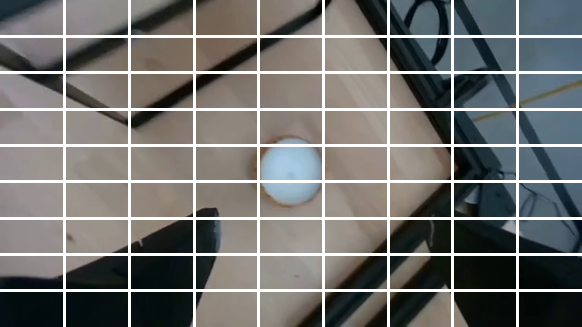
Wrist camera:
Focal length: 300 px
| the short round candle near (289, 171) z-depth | 244 mm |
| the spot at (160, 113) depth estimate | 249 mm |
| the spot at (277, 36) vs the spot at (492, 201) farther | the spot at (492, 201) |
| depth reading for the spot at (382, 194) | 311 mm |
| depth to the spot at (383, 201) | 311 mm |
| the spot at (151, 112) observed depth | 247 mm |
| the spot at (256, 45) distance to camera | 274 mm |
